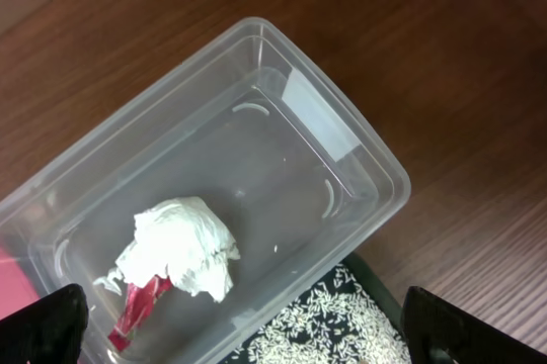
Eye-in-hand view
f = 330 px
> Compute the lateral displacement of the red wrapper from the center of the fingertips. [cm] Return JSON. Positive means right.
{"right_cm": -9.4}
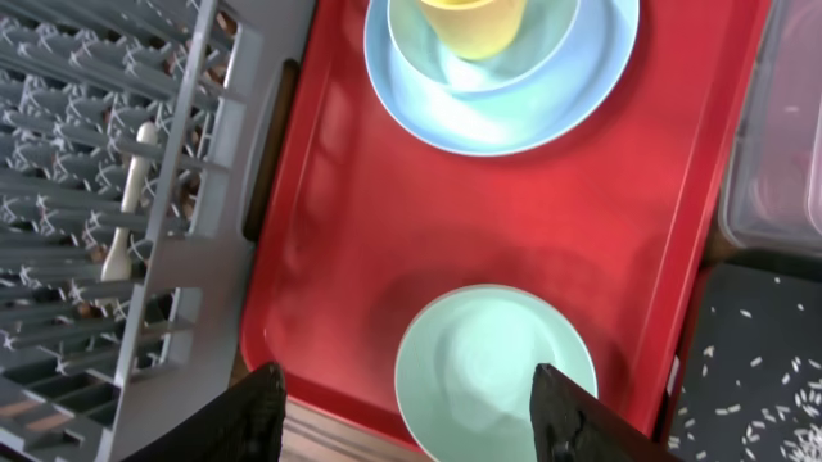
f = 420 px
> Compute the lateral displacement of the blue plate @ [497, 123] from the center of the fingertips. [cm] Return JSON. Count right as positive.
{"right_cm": 6.3}
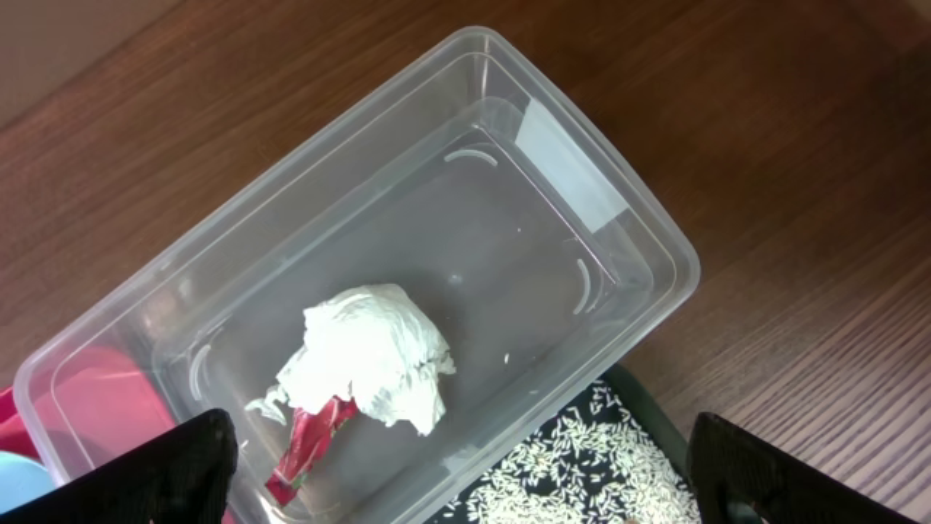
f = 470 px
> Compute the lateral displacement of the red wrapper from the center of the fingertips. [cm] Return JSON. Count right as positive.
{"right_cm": -9.4}
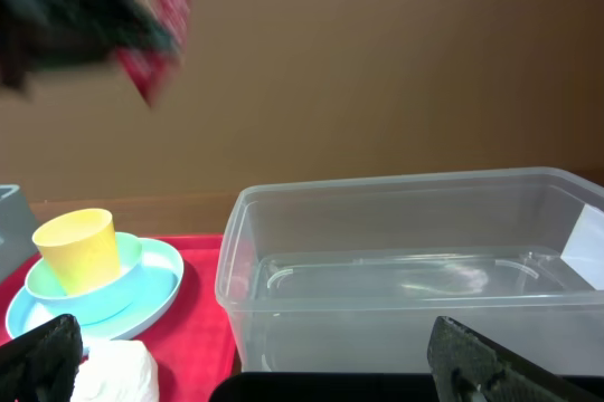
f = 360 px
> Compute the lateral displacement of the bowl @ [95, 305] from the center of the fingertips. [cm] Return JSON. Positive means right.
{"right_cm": -15.1}
